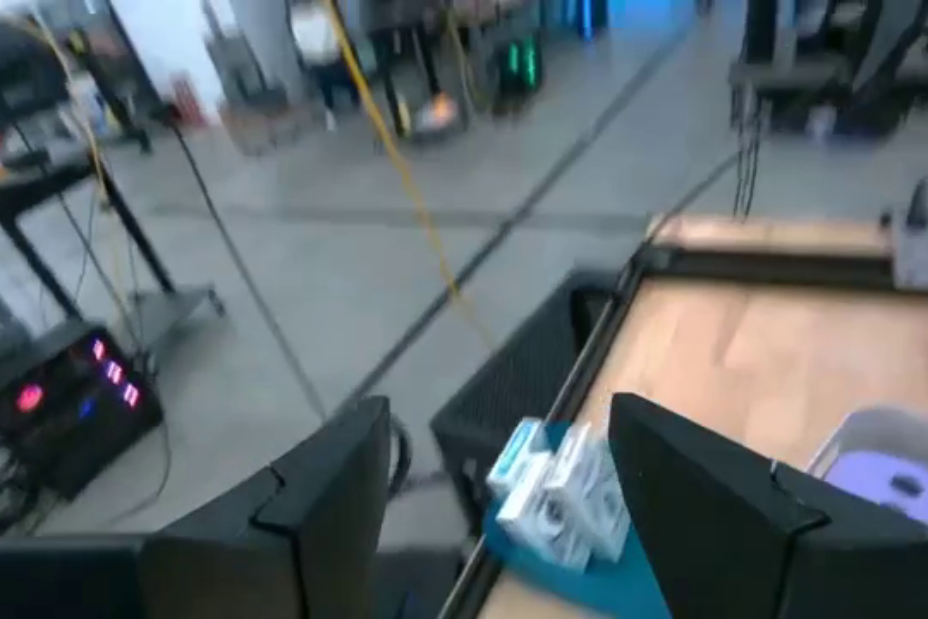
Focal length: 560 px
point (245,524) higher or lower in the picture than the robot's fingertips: Lower.
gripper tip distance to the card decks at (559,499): 355 mm.
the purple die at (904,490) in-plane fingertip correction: 291 mm to the right; 176 mm down.
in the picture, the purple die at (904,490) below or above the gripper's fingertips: Below.
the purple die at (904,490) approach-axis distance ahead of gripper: 205 mm.
